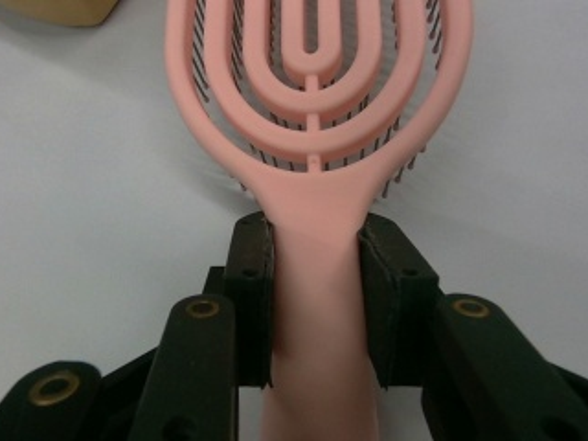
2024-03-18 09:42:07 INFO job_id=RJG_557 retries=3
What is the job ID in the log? The job ID is RJG_557.
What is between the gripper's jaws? The hairbrush's handle
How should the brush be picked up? Grip it firmly by the handle and keep clear of the bristles.
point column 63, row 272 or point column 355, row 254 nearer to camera Point column 355, row 254, I think.
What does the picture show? A black gripper's jaws are on either side of the handle of a pink vented hairbrush over a plain pale surface, with part of a tan object at the top left.
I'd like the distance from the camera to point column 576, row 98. About 12.8 cm.
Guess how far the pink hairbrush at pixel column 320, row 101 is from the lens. Close to 8.6 cm.
